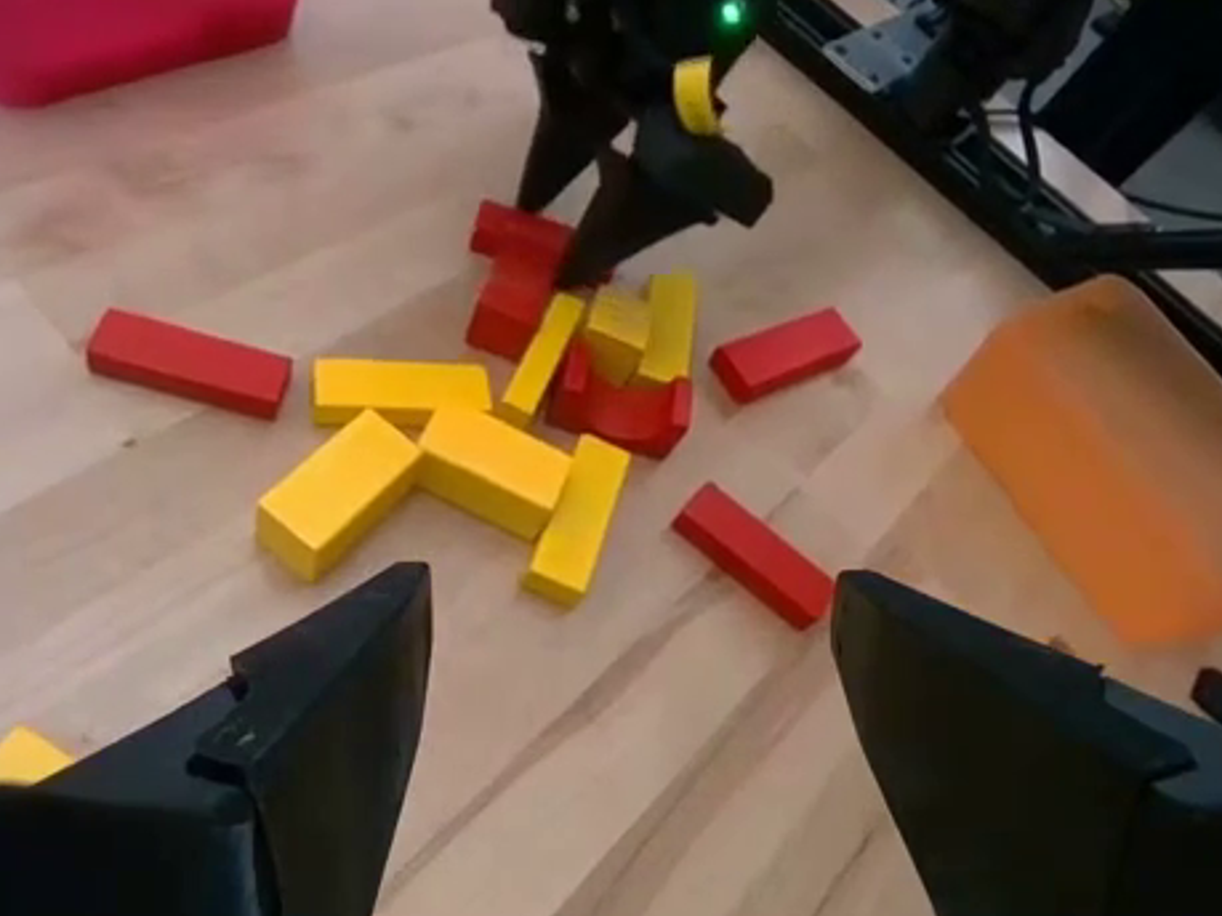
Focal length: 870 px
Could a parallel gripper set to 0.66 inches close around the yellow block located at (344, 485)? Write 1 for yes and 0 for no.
0
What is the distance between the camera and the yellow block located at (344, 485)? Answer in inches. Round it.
13 inches
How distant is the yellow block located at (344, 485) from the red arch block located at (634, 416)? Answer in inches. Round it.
6 inches
